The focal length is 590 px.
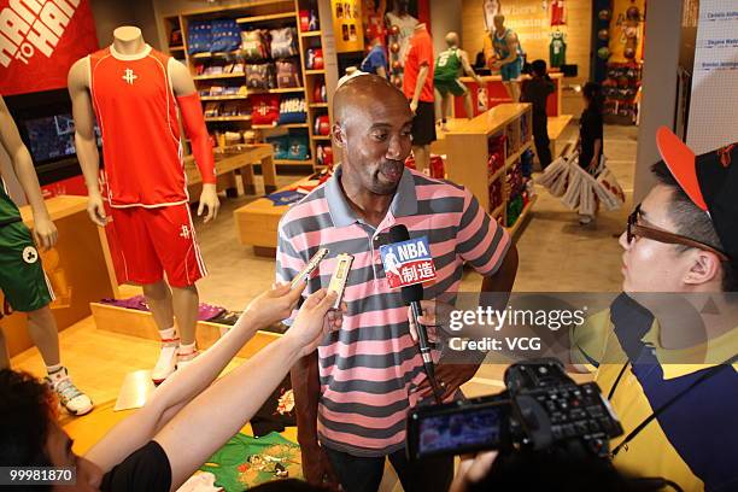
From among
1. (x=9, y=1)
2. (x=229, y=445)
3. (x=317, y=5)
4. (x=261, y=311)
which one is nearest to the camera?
(x=261, y=311)

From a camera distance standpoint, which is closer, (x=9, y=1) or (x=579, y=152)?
(x=9, y=1)

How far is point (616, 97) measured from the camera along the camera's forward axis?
36.7 feet

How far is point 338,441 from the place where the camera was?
161 cm

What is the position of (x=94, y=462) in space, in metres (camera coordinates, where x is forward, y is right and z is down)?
(1.19, -0.56, 0.44)

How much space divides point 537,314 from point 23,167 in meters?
2.43

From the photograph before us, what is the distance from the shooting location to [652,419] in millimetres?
990

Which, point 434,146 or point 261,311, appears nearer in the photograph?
point 261,311

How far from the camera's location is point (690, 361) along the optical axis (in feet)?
3.33

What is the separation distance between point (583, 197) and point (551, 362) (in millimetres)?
5067

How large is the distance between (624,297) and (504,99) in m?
9.01

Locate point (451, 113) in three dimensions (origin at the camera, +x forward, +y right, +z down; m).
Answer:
(10.68, 1.50, -2.40)

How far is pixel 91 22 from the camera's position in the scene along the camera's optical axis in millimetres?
5406

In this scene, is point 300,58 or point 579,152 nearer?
point 579,152

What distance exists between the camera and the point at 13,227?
106 inches

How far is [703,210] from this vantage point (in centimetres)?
101

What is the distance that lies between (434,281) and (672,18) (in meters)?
3.15

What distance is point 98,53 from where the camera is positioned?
2783 mm

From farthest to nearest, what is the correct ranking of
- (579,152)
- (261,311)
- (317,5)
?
(317,5), (579,152), (261,311)

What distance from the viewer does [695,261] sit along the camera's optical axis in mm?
1034

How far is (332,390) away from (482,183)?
3.24 metres

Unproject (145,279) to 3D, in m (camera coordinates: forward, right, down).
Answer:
(2.96, -1.13, 0.17)

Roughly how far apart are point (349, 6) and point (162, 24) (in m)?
2.94
